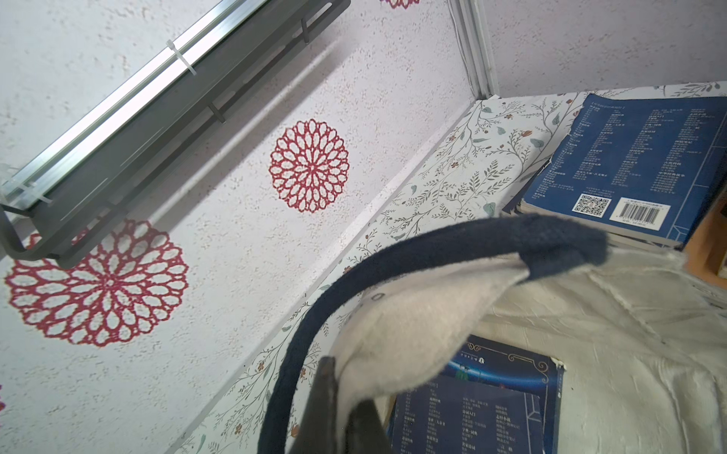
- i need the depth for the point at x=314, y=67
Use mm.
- 436 mm
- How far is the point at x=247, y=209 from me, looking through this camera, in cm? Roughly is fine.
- 46 cm
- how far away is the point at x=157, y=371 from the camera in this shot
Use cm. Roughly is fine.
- 47 cm
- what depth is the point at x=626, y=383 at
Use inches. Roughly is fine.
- 9 in
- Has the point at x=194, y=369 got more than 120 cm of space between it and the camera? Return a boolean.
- False
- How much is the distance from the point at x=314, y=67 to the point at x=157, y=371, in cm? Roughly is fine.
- 58 cm
